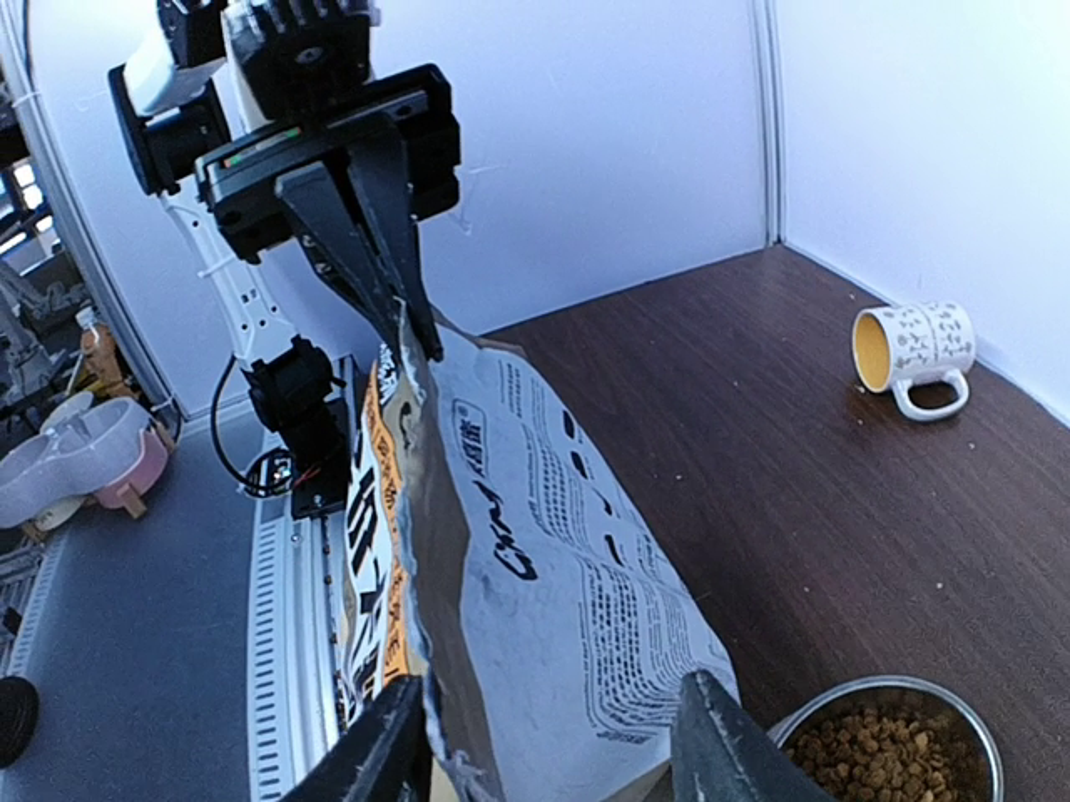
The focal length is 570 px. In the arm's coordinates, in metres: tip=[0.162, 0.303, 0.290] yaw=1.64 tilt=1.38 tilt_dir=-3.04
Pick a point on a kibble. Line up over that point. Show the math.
Kibble: pixel (866, 756)
Spot straight below the gripper: (577, 764)
Gap right in the image ≈ 0.140 m
Gap up in the image ≈ 0.034 m
Image right, in the arm's axes = (cos(yaw), sin(yaw)) = (cos(1.64), sin(1.64)) = (-0.069, 0.998)
Image up, in the arm's axes = (-sin(yaw), cos(yaw)) = (-0.998, -0.069)
Move = gap right × image right + gap up × image up = 0.140 × (-0.069, 0.998) + 0.034 × (-0.998, -0.069) = (-0.044, 0.137) m
Goal = tip + move = (0.162, 0.303) + (-0.044, 0.137) = (0.118, 0.440) m
Distance to move = √((-0.044)² + 0.137²) = 0.144 m
Lined up to begin with (within 0.02 m)? 0.144 ≥ 0.02, so no
